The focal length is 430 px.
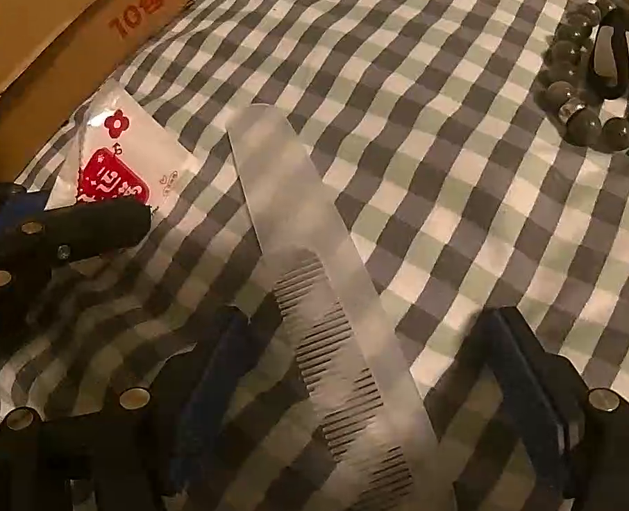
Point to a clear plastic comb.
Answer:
(332, 285)

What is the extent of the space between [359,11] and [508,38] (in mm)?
66

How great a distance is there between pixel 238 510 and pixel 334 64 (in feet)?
0.514

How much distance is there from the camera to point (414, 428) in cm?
10.0

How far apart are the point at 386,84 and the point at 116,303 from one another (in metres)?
0.124

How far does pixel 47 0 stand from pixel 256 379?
6.79 inches

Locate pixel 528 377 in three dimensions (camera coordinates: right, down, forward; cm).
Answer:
(4.4, 2.7, 7.9)

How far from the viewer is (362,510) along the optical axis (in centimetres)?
9.3

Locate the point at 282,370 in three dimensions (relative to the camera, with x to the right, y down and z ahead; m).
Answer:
(-0.009, 0.032, 0.115)

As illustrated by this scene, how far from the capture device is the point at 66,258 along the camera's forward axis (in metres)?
0.120

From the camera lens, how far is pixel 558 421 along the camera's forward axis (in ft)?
0.217

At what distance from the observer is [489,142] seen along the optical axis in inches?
4.97

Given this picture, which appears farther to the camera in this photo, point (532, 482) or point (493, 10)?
point (493, 10)

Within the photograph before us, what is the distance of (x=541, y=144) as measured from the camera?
0.122m

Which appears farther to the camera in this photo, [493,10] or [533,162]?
[493,10]

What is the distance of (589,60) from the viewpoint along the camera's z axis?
0.124 metres

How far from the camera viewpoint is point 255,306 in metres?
0.125

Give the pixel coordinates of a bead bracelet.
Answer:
(585, 84)

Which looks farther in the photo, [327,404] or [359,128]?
[359,128]
